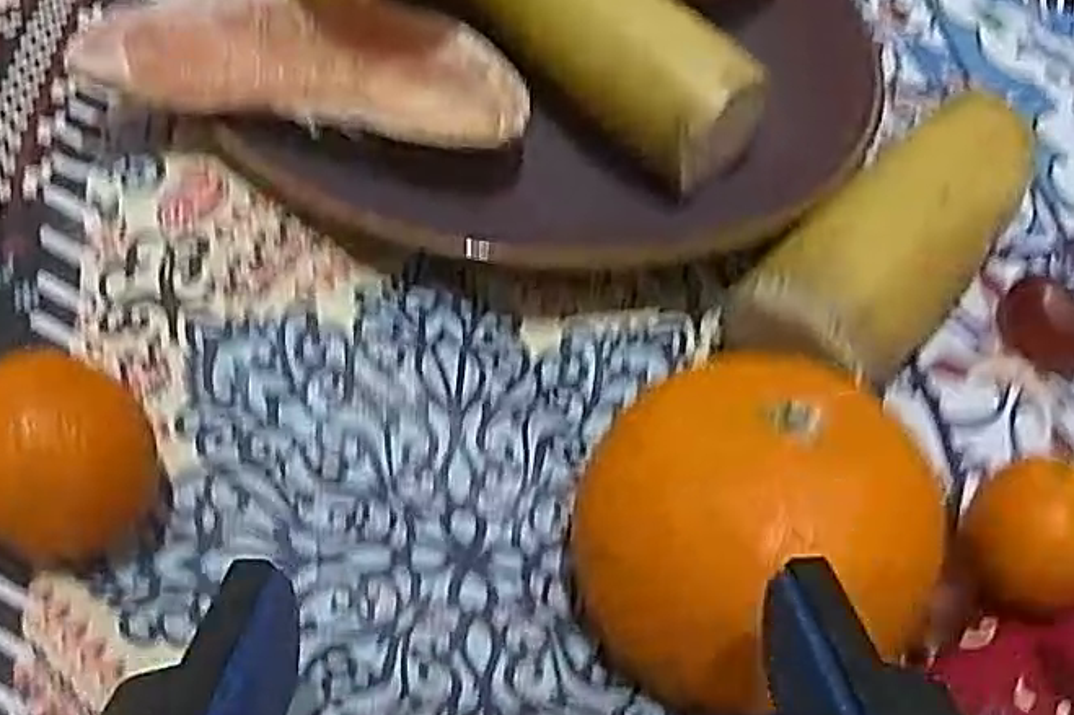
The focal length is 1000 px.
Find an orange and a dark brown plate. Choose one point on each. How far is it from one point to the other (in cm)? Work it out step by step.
Orange: at (745, 463), depth ≈ 14.9 cm
Dark brown plate: at (564, 199), depth ≈ 22.9 cm
Offset in the image plane ≈ 5.6 cm
Depth offset = 22.9 - 14.9 = 8.0 cm
Straight-line distance = √(offset in the image plane² + depth offset²) = √(5.6² + 8.0²) = 9.8 cm
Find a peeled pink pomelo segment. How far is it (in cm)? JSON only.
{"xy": [228, 44], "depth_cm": 20.9}
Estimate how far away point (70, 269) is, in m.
0.20
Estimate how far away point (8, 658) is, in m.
0.14
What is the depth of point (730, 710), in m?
0.15
